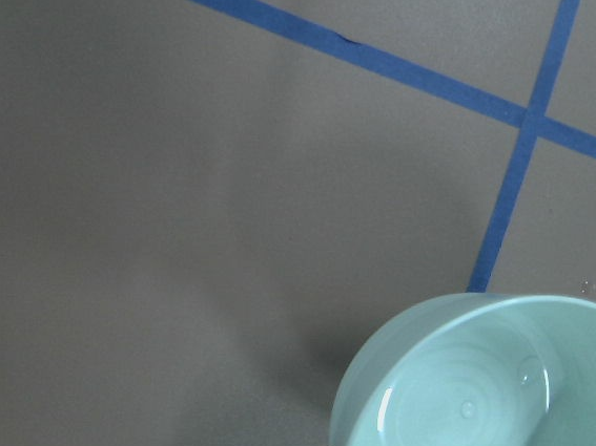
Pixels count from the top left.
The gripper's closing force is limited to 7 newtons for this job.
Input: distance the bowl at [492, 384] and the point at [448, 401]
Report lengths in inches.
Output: 0.8 inches
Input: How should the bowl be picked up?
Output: Grip it gently by the rim and keep it level as you lift it.
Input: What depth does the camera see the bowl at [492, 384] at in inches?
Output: 8.0 inches
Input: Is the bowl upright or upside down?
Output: Upright, open side up
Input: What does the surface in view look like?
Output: It is a plain grey surface with strips of blue tape crossing on it.
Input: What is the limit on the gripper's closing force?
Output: The closing force is limited to 7 newtons.
